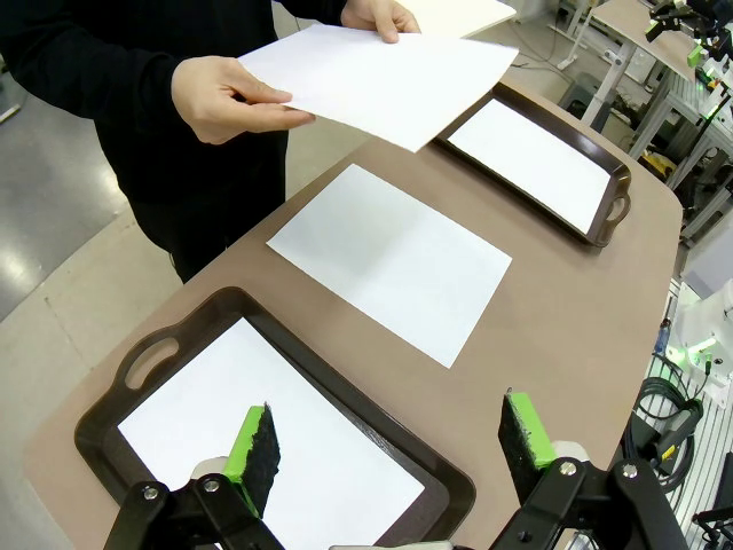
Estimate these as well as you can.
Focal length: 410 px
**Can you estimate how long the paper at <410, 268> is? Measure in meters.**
Estimated 0.296 m.

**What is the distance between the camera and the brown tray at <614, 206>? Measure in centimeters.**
The camera is 68.6 cm from the brown tray at <614, 206>.

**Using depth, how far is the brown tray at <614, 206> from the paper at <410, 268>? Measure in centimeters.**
Close to 45.2 cm.

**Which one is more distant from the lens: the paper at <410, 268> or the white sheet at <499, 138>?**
The white sheet, I'd say.

